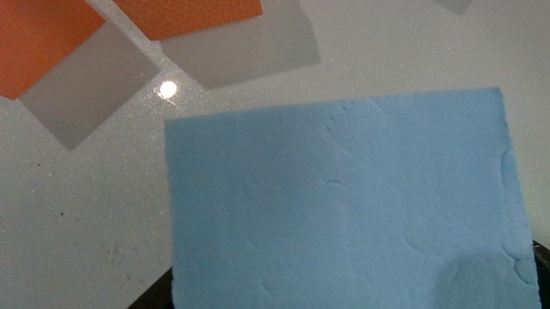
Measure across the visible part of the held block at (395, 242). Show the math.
True span ≈ 6.1 cm
Opposite edges: (173, 257), (531, 234)
Apparent span = √((531 − 173)² + (257 − 234)²) = 359 px
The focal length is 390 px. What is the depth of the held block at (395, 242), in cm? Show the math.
Distance = focal length × true span / apparent span = 390 × 6.1 / 359 = 6.6 cm
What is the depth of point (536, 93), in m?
0.201
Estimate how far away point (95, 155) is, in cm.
19.4
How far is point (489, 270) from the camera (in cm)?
6.5
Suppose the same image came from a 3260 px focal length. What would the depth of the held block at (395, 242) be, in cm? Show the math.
Distance = focal length × true span / apparent span = 3260 × 6.1 / 359 = 55.4 cm
